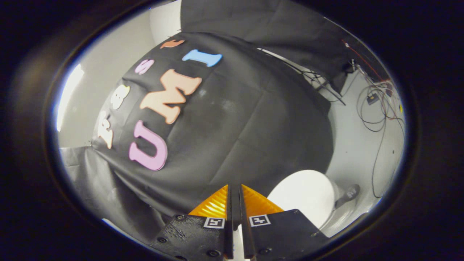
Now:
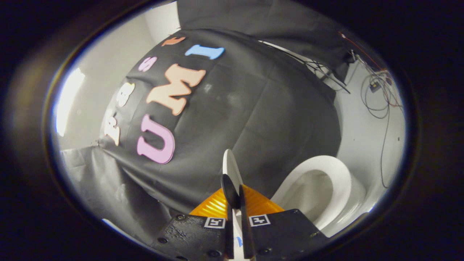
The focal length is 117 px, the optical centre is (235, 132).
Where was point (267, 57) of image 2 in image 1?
[265, 66]
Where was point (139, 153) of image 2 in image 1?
[131, 158]
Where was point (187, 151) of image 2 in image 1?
[179, 160]
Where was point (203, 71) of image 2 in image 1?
[199, 79]
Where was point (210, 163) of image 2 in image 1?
[202, 172]
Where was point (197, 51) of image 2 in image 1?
[194, 56]
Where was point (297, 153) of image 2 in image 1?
[289, 165]
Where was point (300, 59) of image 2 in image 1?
[297, 69]
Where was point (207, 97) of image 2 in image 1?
[201, 107]
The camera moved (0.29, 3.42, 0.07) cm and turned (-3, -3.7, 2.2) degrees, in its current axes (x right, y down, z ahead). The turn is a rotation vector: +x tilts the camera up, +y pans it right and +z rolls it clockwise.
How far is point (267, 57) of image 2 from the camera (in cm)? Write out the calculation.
Match in image 1: (265, 66)
Lens distortion: too large to triangulate
Depth ≈ 63.0 cm
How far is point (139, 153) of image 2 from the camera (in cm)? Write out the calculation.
Match in image 1: (131, 158)
Lens distortion: too large to triangulate
Depth ≈ 55.1 cm
